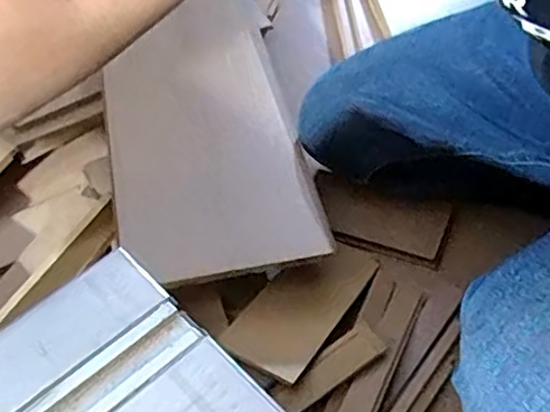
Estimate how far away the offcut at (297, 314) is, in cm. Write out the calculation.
Edge pixels: (346, 245), (251, 366)
Physical size: about 15.5 cm
Apparent size = sqrt((346 - 251)^2 + (366 - 245)^2) = 154 px
Focal length: about 650 px
Distance = focal length * physical size / apparent size = 650 * 15.5 / 154 = 65.4 cm
